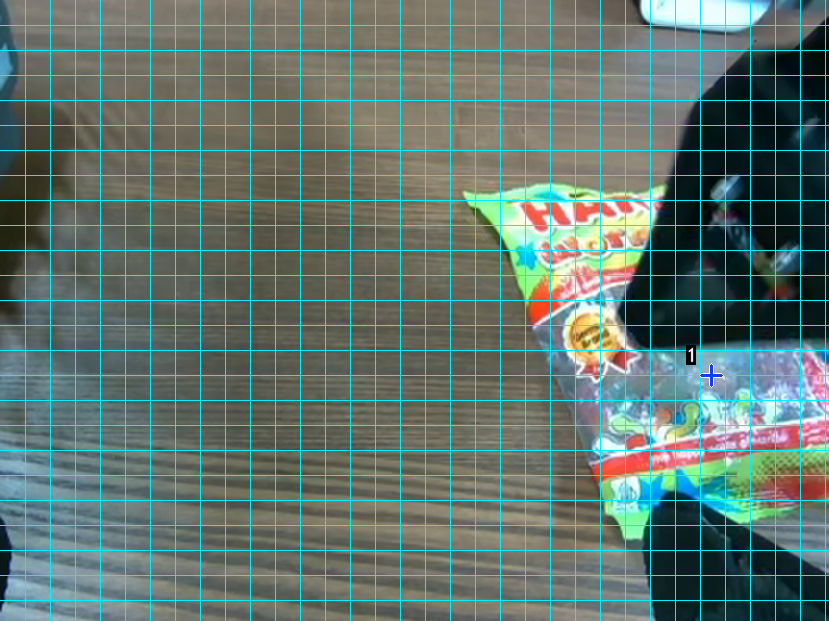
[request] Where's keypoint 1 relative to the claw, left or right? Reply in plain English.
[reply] Should be right.
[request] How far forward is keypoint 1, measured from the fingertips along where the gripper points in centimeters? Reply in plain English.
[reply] I'd say 12.3 cm.
